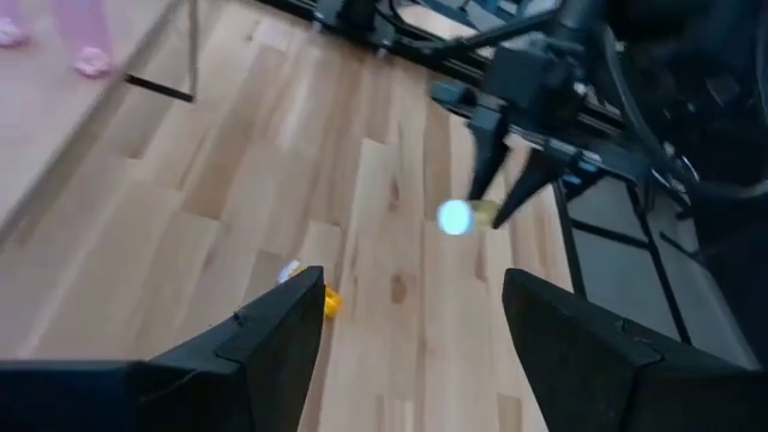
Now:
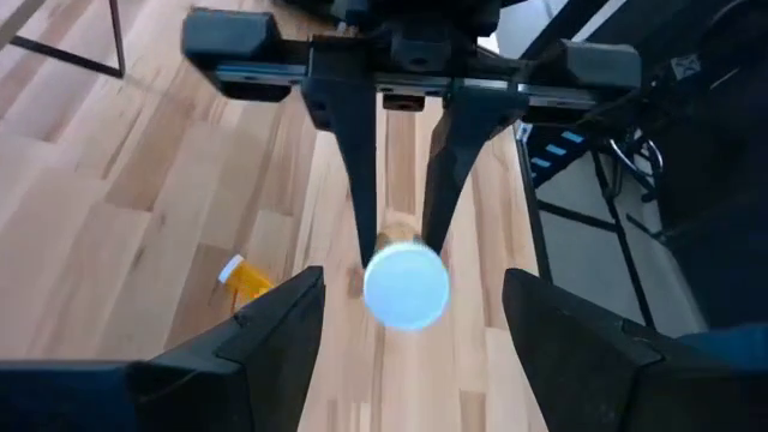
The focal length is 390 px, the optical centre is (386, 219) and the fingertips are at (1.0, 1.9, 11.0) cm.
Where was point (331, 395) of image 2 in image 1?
[378, 391]
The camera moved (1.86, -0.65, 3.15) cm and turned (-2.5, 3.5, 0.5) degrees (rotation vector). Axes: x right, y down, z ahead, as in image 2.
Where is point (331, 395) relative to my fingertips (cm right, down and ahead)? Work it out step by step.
In image 1: (378, 391)
Lens distortion: small
With the camera's turn undone = (378, 391) rotated by (2.5, -3.5, -0.5) degrees = (356, 372)
Disparity in x = 356 − 331 = 25 px
Pixels from centre = 356 − 386 = -30 px
Depth = (focal length × move right − pixels from centre × move ahead) / disparity = (390 × 1.86 − (-30) × 3.15) / 25 = (725.4 − (-94.5)) / 25 = 819.9 / 25 = 32.8 cm
Right of the camera = (x − centre x) × depth / focal length = (331 − 386) × 32.8 / 390 = -4.6 cm
Down from the camera = (y − centre y) × depth / focal length = (395 − 219) × 32.8 / 390 = 14.8 cm
From the fingertips = (right, down, depth) − fingertips = (-4.6, 14.8, 32.8) − (1.0, 1.9, 11.0) = (-5.6, 12.9, 21.8) cm
Is that point where the fingertips would close? no
